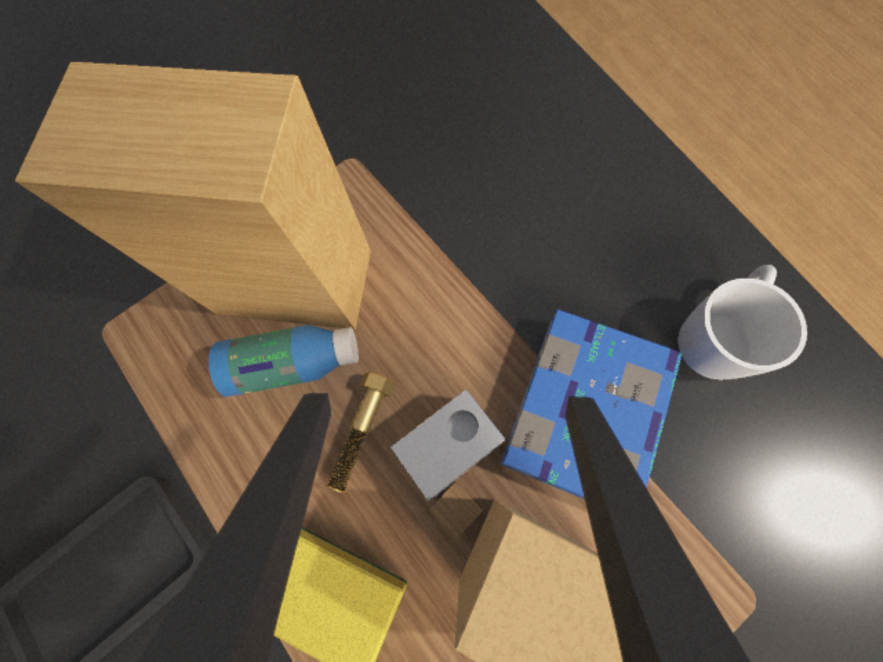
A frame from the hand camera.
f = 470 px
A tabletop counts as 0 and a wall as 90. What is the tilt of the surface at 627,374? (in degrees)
around 0 deg

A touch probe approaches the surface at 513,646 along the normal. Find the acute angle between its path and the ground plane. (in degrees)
around 90 deg

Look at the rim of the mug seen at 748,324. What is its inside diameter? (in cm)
around 6.4 cm

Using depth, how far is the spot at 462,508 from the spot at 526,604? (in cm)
around 13.1 cm

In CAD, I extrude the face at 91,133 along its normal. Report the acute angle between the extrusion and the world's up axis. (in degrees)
around 0 deg

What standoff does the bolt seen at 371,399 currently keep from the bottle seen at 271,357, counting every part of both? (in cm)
around 1.1 cm

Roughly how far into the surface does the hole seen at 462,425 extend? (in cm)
around 2.3 cm

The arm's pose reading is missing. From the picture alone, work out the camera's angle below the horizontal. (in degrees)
around 72 deg

